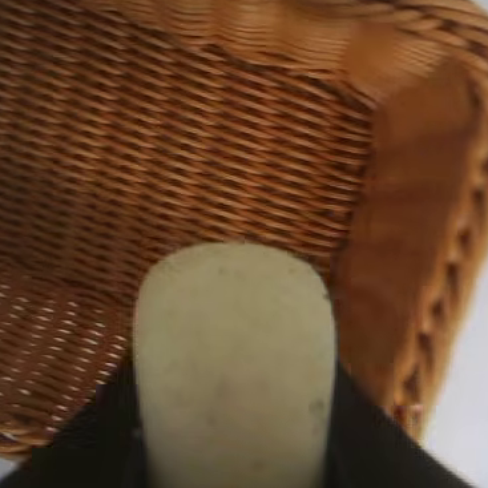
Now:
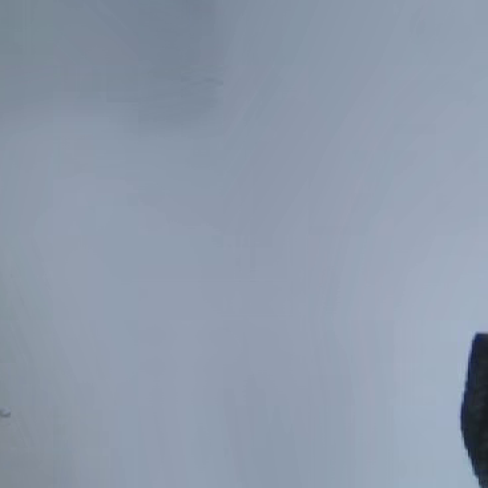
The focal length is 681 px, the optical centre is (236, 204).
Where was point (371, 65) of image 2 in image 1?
out of view
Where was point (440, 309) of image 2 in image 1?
out of view
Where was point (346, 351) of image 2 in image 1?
out of view
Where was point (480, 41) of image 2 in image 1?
out of view
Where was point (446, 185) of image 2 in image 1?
out of view
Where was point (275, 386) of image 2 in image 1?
out of view
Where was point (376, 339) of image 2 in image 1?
out of view
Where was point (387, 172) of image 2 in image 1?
out of view
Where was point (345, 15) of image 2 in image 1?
out of view
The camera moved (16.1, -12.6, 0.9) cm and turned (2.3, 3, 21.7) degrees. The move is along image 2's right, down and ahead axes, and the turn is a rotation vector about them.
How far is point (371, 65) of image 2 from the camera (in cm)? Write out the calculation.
In image 1: out of view, so can't triangulate
Estimated depth ~ 26.4 cm
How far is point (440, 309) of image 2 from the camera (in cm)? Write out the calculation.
In image 1: out of view, so can't triangulate
Estimated depth ~ 27.6 cm
